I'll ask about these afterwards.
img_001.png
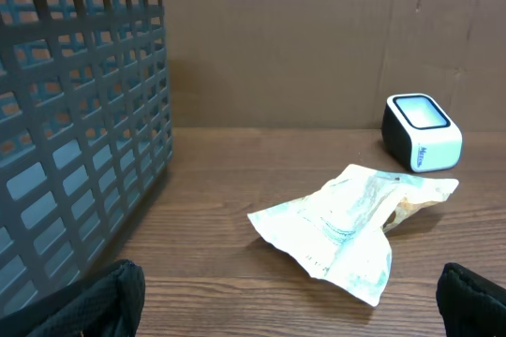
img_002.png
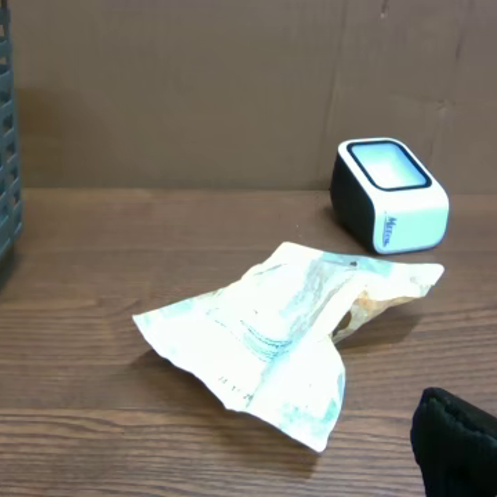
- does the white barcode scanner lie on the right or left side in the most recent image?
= right
